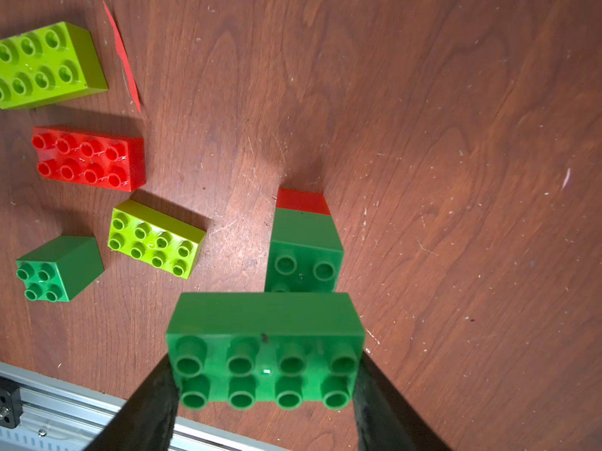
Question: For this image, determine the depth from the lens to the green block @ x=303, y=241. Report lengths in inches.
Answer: 4.3 inches

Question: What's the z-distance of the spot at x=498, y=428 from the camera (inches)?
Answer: 11.1 inches

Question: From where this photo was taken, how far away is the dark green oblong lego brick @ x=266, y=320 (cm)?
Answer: 8.2 centimetres

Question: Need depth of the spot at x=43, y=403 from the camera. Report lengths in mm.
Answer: 252 millimetres

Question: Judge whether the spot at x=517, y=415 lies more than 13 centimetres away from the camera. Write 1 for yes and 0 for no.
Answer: 1

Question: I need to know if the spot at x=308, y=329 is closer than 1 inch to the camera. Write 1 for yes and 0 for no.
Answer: 0

